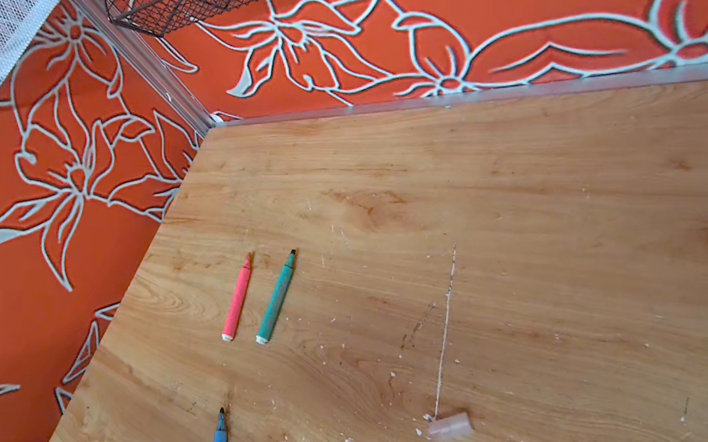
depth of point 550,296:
0.441 m
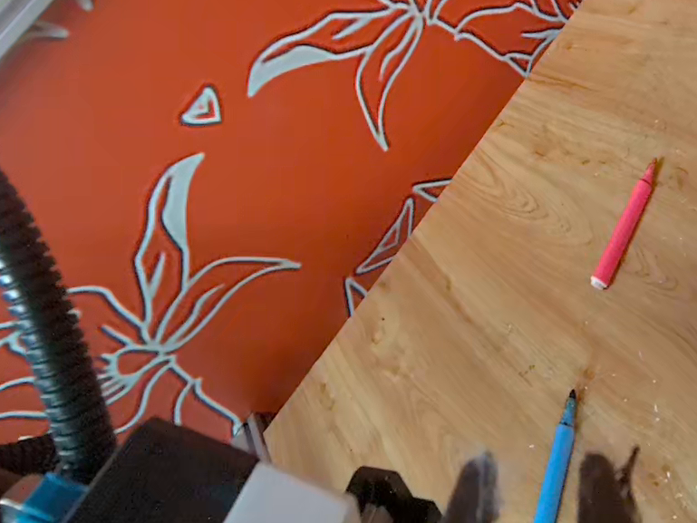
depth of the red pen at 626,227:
0.494 m
